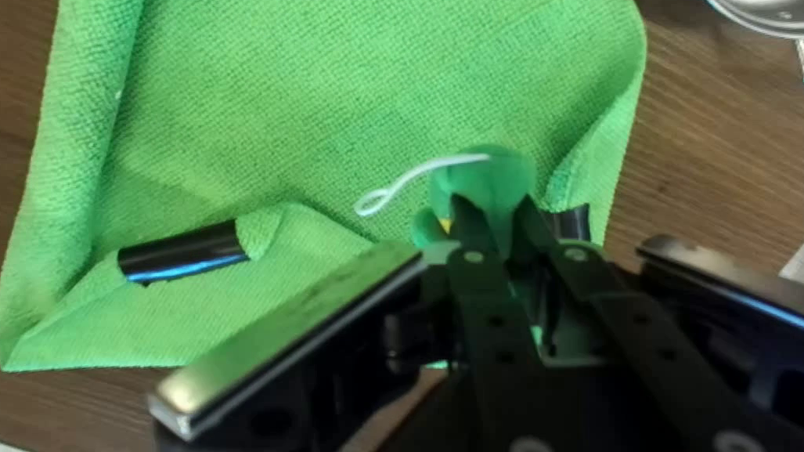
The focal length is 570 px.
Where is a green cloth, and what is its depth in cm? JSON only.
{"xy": [316, 35], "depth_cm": 21.0}
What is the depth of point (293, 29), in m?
0.21
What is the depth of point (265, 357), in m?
0.09
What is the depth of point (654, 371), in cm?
8.9
